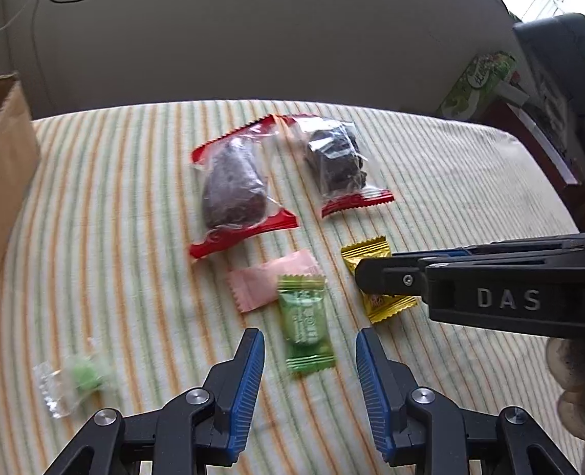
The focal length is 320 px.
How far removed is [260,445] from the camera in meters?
0.113

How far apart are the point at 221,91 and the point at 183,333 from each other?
0.612m

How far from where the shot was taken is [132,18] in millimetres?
401

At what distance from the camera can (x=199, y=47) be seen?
0.507 m

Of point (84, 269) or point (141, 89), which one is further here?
point (141, 89)

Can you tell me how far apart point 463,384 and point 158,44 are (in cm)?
65.2

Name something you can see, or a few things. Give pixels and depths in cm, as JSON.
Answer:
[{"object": "green candy", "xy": [306, 325], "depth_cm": 14.4}]

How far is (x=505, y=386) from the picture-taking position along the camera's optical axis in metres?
0.156

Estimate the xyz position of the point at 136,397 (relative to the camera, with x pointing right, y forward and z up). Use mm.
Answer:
(-68, 110, -67)

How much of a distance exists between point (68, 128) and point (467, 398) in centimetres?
31.6

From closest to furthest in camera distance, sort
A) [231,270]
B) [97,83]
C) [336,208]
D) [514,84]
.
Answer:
[231,270] → [336,208] → [97,83] → [514,84]

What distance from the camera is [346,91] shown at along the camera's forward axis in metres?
0.714

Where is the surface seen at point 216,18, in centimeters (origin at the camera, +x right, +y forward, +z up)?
(-14.4, 46.3, 40.1)

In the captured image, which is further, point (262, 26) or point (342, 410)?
point (262, 26)

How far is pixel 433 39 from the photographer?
60.3cm

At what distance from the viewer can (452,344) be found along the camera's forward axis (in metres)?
0.164

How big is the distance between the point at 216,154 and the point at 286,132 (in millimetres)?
84

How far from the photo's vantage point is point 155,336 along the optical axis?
0.127 m
